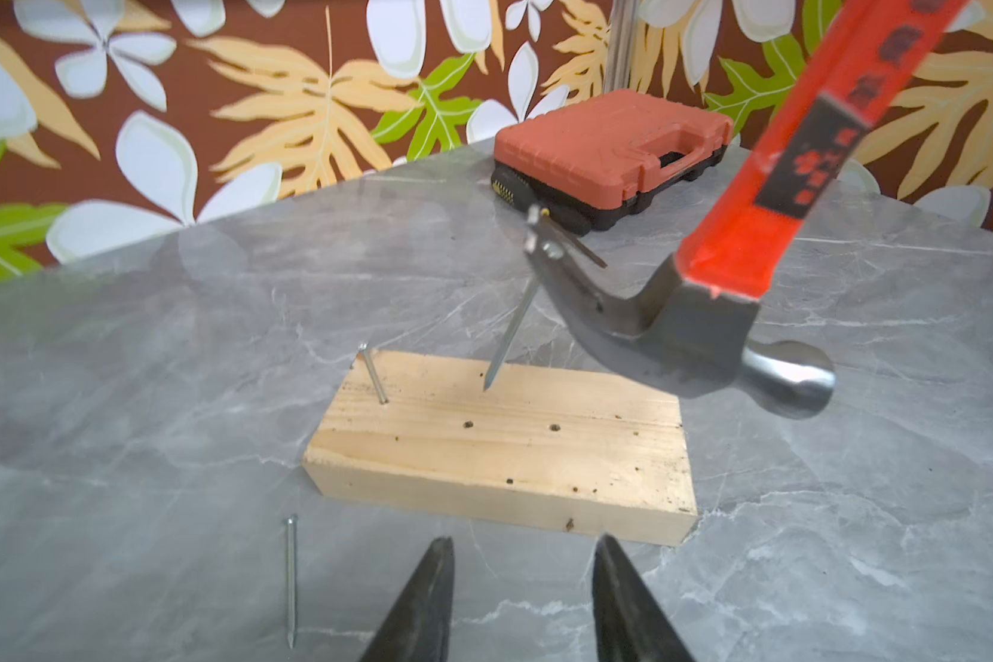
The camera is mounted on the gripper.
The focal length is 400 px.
The Euclidean distance from the block at (561, 451) to the red-orange tool case at (597, 155) measures 33.8 cm.
Of the red-orange tool case and the block, the shallower in depth is the block.
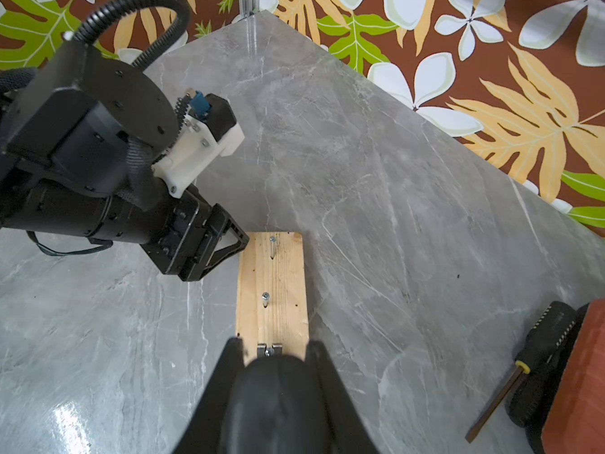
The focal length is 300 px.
The Euclidean distance from the wooden block at (277, 323) to the screwdriver at (545, 338) measures 30.0 cm.
